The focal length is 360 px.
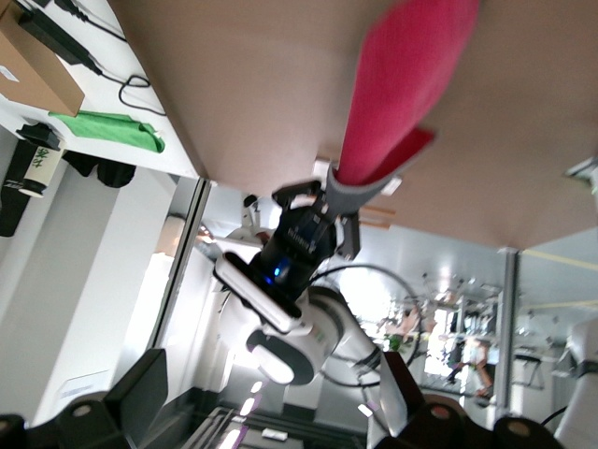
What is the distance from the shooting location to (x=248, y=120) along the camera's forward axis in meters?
0.860

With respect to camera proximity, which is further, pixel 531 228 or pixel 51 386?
pixel 51 386

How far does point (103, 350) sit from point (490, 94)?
2.929 metres

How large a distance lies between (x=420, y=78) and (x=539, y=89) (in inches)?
10.42

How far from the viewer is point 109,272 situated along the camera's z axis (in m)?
2.524

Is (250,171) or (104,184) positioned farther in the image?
(104,184)

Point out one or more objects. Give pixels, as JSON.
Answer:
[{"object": "towel", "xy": [402, 93]}]

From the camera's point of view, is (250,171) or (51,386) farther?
(51,386)

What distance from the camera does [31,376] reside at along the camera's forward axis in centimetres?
212.5

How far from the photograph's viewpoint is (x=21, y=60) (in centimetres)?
69.5

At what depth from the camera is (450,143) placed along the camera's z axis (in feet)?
2.508

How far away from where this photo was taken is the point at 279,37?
588mm

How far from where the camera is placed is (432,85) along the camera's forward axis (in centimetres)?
45.8

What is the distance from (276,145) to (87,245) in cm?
192.6

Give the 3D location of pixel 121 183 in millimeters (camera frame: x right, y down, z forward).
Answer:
(-1141, -267, 2276)

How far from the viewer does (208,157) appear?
1.128 m

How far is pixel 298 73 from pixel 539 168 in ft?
1.831

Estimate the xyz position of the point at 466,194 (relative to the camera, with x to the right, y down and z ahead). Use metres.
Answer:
(0.447, -0.086, 0.974)
